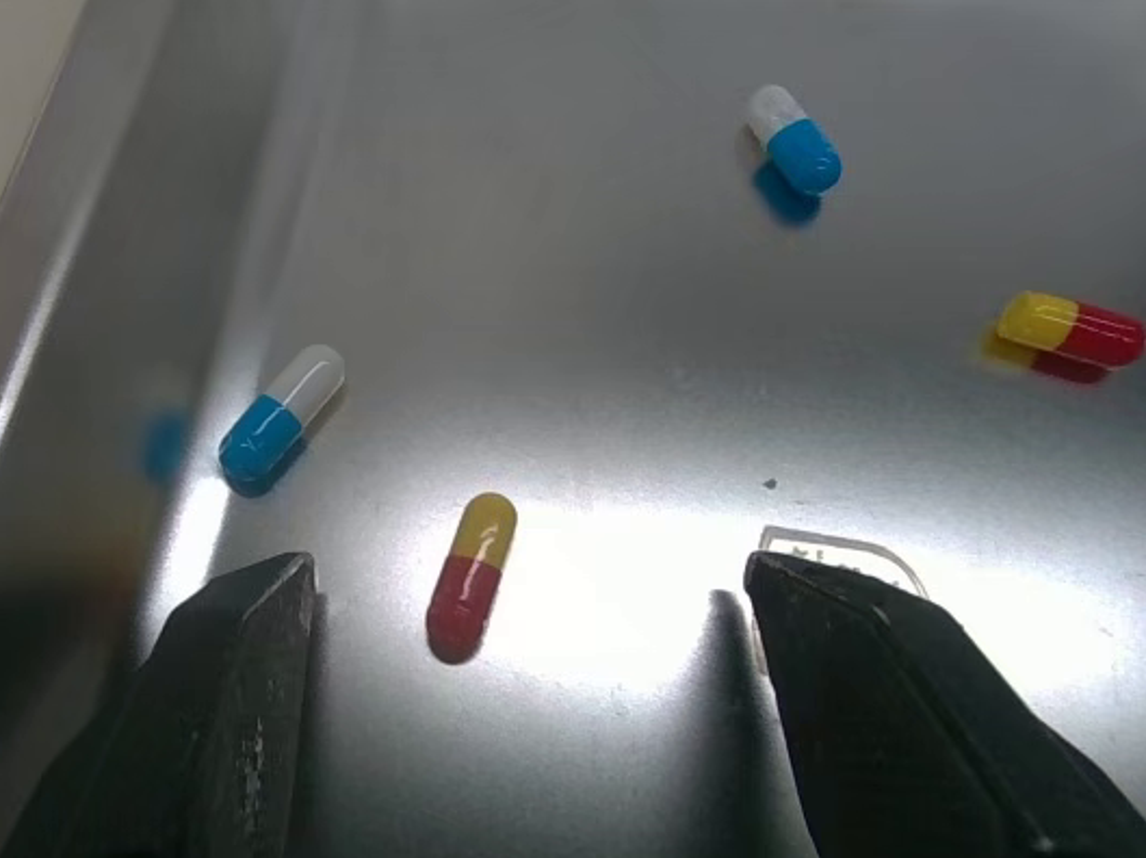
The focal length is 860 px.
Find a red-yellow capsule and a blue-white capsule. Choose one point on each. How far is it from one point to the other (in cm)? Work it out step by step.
Red-yellow capsule: at (471, 573), depth ≈ 10.8 cm
Blue-white capsule: at (280, 414), depth ≈ 11.5 cm
Offset across the image ≈ 3.3 cm
Depth offset = 11.5 - 10.8 = 0.7 cm
Total distance = √(offset across the image² + depth offset²) = √(3.3² + 0.7²) = 3.4 cm
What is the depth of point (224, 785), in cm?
6.7
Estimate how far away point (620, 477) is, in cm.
11.5
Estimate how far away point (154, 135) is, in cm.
11.1
